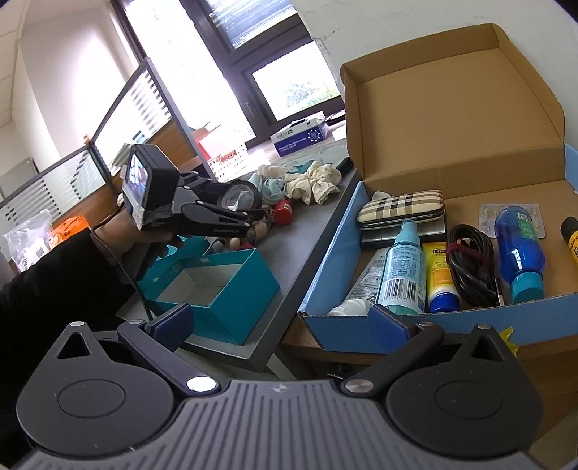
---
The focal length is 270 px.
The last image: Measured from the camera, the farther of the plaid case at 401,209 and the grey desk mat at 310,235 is the grey desk mat.
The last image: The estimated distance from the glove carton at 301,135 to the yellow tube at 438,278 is 21.0 inches.
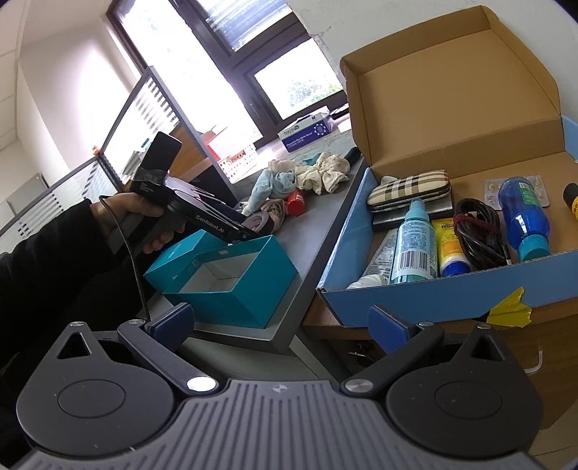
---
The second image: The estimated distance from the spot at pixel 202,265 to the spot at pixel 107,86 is 91.2 inches.
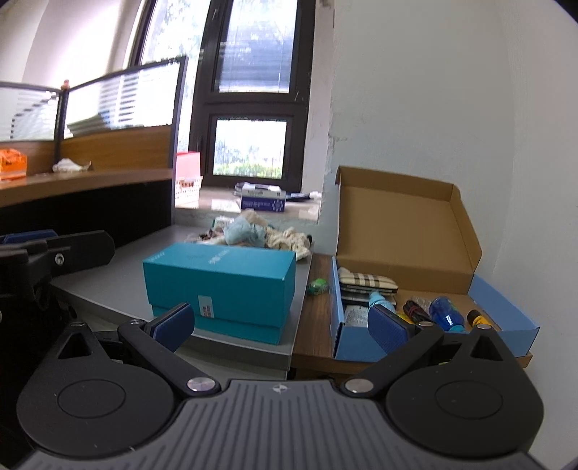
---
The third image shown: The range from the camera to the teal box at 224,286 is 10.6 inches.
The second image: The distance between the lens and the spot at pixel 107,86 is 65.2 inches.
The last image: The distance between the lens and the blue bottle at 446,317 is 13.0 inches.
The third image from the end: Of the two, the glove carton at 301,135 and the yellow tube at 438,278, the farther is the glove carton.
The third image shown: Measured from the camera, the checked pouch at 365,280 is 17.1 inches away.
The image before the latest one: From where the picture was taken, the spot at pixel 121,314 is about 18.9 inches away.
